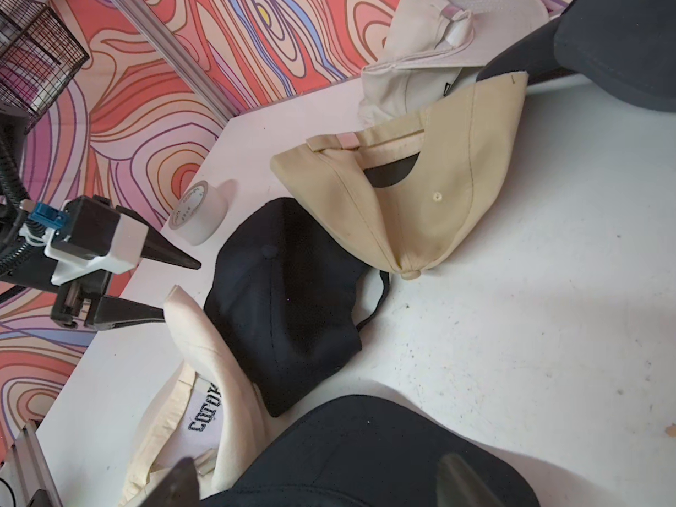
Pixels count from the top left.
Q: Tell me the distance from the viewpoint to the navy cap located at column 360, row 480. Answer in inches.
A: 9.3
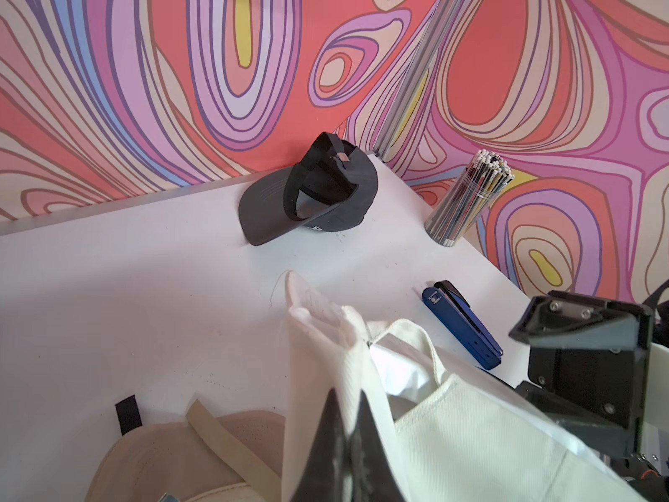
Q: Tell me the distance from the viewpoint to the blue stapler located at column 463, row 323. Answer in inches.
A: 18.4
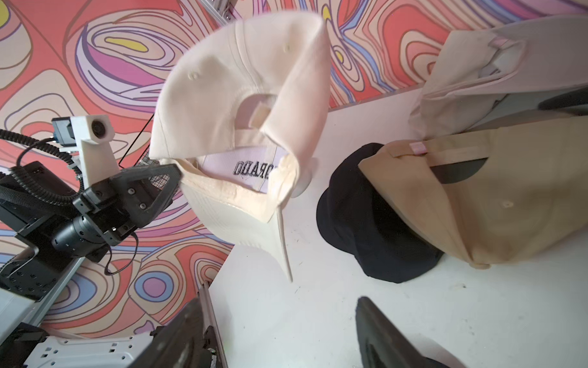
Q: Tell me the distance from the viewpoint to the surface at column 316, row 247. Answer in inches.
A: 18.1
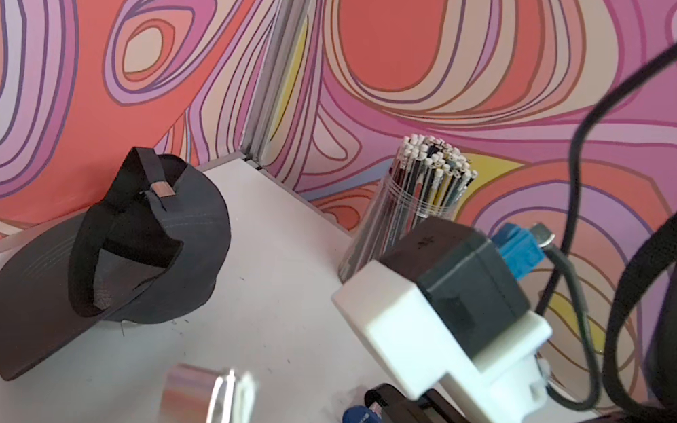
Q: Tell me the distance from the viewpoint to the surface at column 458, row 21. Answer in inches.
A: 24.6
